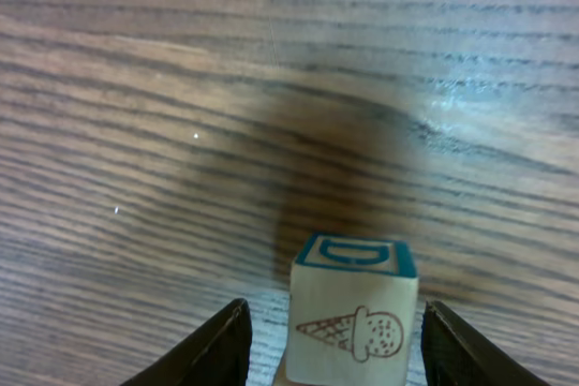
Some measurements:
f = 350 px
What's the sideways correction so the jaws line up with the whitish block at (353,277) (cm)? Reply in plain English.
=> 0.4 centimetres right to line up with the whitish block at (353,277).
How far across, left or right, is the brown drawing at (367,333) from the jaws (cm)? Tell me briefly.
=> 0.8 centimetres right, roughly.
